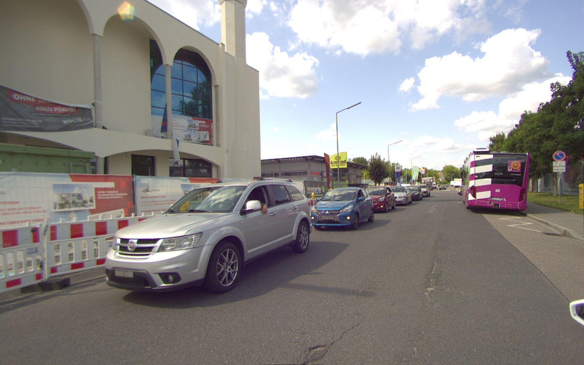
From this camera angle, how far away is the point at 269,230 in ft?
18.7

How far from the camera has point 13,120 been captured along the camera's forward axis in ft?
37.9

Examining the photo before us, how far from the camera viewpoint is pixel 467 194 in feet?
52.8

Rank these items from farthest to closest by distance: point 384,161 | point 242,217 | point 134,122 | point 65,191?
point 384,161 > point 134,122 > point 65,191 > point 242,217

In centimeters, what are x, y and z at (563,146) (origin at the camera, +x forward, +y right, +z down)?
(2034, 1830, -248)

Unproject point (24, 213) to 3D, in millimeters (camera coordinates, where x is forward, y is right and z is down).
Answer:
(5991, -5396, 561)

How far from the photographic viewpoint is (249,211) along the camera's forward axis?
5187mm

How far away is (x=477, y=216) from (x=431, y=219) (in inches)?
116

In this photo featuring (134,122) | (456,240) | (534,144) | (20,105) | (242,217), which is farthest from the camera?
(534,144)

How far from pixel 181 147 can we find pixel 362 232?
13.7 meters

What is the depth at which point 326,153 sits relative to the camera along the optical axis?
3450cm

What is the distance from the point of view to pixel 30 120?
473 inches

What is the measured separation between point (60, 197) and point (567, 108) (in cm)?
2732

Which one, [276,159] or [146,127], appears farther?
[276,159]

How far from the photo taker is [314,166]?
37008 mm

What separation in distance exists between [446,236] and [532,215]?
8.19 m

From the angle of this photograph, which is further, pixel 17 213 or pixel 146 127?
pixel 146 127

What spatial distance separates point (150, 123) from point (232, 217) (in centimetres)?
1714

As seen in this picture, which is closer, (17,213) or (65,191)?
(17,213)

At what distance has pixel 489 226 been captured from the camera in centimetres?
1022

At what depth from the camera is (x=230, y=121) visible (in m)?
23.7

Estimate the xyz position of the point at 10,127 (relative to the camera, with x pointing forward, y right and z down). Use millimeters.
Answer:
(11455, -10855, -2116)

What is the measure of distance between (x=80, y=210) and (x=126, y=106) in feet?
41.4
